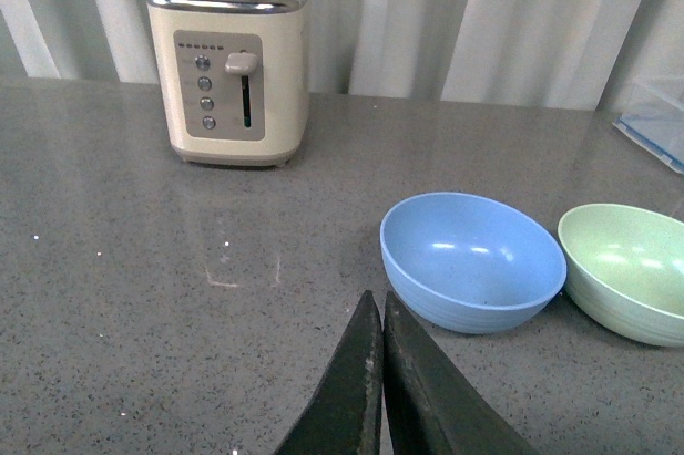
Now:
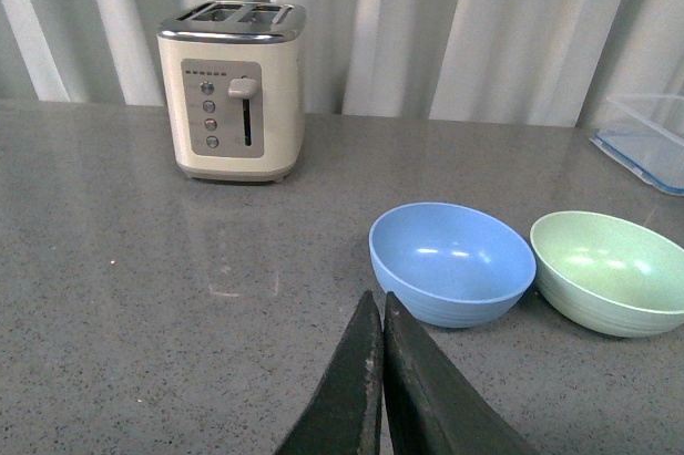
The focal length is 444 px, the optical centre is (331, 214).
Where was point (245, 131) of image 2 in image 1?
[244, 111]
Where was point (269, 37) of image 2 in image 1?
[271, 6]
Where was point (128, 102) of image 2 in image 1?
[121, 79]
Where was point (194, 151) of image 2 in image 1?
[189, 132]
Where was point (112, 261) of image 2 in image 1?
[98, 253]
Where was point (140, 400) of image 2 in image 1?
[123, 413]
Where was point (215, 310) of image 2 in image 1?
[209, 309]
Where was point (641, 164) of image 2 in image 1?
[669, 151]
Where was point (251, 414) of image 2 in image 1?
[247, 431]
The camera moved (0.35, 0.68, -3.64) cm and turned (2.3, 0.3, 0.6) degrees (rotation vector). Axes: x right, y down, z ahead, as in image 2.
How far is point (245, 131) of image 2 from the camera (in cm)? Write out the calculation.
Match in image 1: (244, 111)
Lens distortion: small
With the camera's turn undone = (244, 111) rotated by (-2.3, -0.3, -0.6) degrees = (241, 130)
Parallax in x = 241 - 245 = -4 px, too small to triangulate
Estimated depth ≈ 48.3 cm
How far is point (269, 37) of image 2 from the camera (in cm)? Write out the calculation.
Match in image 1: (271, 6)
Lens distortion: small
With the camera's turn undone = (271, 6) rotated by (-2.3, -0.3, -0.6) degrees = (268, 28)
Parallax in y = 28 - 37 = -9 px, too small to triangulate
Estimated depth ≈ 43.5 cm
